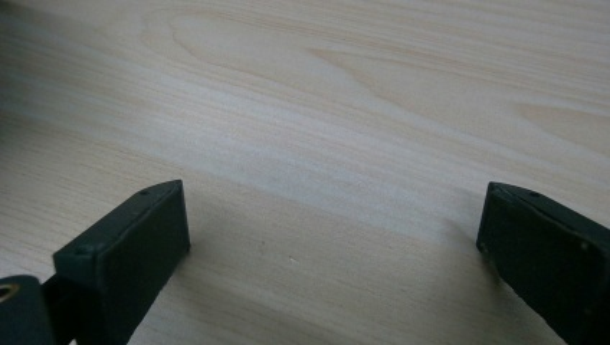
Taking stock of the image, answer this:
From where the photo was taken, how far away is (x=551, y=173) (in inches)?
4.33

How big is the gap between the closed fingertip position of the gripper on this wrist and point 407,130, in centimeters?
3.8

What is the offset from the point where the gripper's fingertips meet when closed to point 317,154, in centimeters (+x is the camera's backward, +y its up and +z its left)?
(-0.1, 1.3, 0.4)

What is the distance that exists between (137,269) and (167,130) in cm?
6.9

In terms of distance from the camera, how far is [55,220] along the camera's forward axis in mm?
102

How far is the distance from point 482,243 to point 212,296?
0.08 m

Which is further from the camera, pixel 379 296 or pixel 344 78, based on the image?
pixel 344 78

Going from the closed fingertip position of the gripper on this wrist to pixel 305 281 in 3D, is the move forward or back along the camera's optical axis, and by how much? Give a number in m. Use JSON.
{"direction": "back", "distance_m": 0.019}

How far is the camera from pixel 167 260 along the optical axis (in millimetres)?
75

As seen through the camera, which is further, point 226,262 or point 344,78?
point 344,78

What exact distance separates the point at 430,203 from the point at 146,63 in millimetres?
129

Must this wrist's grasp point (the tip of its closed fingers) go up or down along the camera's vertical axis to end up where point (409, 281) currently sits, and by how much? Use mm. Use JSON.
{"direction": "down", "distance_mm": 26}

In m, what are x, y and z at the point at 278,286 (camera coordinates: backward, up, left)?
(-0.093, -0.034, 0.008)

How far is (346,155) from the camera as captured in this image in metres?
0.11

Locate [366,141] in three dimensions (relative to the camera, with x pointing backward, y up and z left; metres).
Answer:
(-0.116, 0.011, -0.023)

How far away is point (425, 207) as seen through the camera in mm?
104

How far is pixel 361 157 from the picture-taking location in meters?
0.11

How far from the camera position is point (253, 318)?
3.50 inches

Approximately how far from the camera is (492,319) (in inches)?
3.48

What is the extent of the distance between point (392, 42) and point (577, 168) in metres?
0.09

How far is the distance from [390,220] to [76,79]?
139 mm

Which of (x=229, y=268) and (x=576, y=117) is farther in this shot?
(x=576, y=117)

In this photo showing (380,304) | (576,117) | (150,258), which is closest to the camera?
(150,258)

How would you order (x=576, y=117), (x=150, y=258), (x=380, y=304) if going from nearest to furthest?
(x=150, y=258)
(x=380, y=304)
(x=576, y=117)

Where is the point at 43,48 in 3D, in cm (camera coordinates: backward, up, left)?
(-14.0, 5.6, 11.8)

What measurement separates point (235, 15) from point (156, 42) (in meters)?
0.04

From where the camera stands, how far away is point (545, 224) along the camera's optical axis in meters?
0.06
